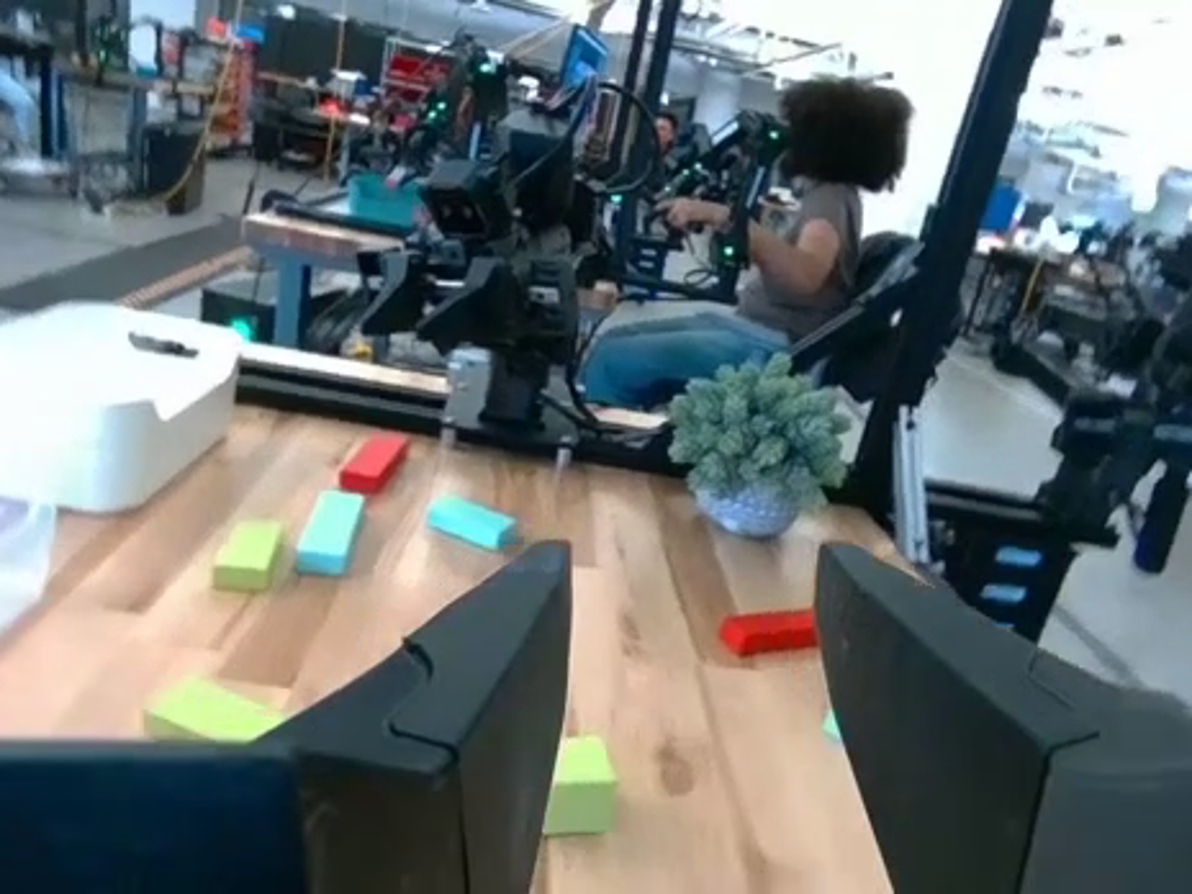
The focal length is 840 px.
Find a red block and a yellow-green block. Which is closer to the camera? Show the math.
Red block: at (771, 633), depth ~ 53.6 cm
Yellow-green block: at (584, 777), depth ~ 35.8 cm
Compare the depths: 35.8 < 53.6
Answer: yellow-green block
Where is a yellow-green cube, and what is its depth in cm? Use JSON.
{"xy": [247, 558], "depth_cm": 48.6}
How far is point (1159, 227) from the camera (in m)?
4.370
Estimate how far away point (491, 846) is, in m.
0.063
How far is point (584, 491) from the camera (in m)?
0.714
